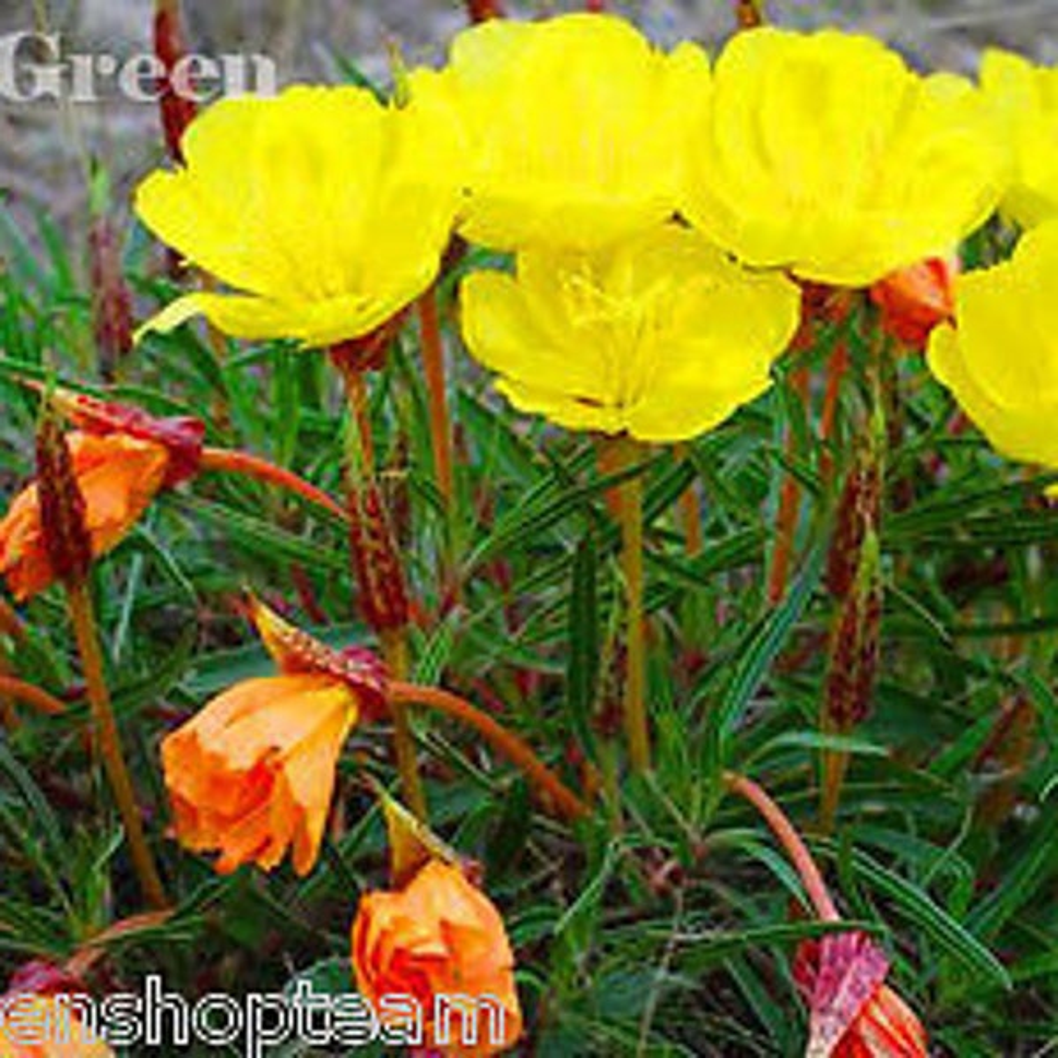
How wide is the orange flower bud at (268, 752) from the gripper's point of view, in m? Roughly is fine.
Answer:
The orange flower bud at (268, 752) is roughly 0.02 m across.
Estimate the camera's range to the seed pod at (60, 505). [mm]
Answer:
The seed pod at (60, 505) is at a depth of 533 mm.
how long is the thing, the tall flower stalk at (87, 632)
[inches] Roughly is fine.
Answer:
A ruler laid along the tall flower stalk at (87, 632) would read about 3 in.
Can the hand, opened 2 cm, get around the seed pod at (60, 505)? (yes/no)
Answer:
yes
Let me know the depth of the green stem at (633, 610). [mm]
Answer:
The distance from the camera to the green stem at (633, 610) is 548 mm.
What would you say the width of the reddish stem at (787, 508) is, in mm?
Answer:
Width-wise, the reddish stem at (787, 508) comes in at 4 mm.
